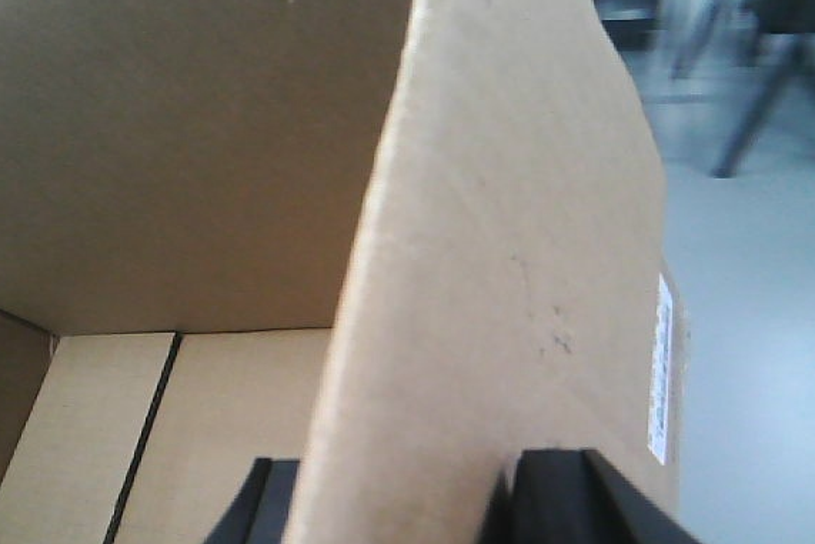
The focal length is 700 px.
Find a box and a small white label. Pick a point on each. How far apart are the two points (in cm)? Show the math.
Box: at (206, 250), depth ≈ 29.8 cm
Small white label: at (660, 410), depth ≈ 23.3 cm
Difference across the image ≈ 17.8 cm
Depth difference = 29.8 − 23.3 = 6.5 cm
Distance = √(difference across the image² + depth difference²) = √(17.8² + 6.5²) = 18.9 cm
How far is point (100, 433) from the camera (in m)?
0.396
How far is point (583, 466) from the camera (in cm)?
10.0
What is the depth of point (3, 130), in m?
0.227
